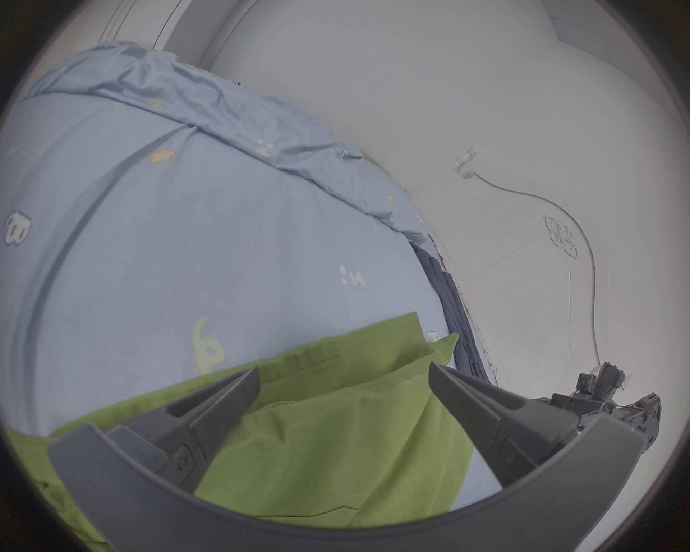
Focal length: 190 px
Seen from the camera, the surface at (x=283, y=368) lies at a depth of thirteen centimetres.
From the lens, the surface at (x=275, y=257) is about twenty centimetres away.
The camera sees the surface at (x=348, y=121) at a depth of one hundred seven centimetres.
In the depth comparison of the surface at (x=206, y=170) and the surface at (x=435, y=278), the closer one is the surface at (x=206, y=170).
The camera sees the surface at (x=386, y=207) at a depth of fifty-one centimetres.
